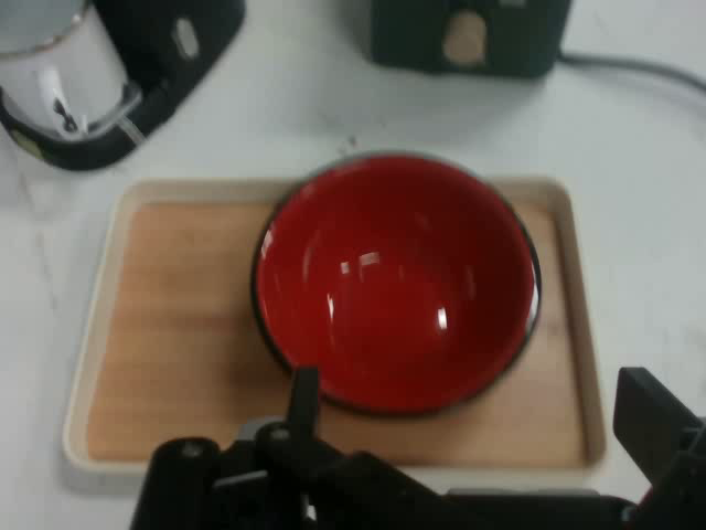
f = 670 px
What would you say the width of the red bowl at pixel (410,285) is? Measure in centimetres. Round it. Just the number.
15
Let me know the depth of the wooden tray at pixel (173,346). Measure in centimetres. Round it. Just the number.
40
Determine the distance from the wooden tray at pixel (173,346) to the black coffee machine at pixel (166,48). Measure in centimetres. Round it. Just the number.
20
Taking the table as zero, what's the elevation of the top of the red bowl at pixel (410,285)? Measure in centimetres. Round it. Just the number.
6
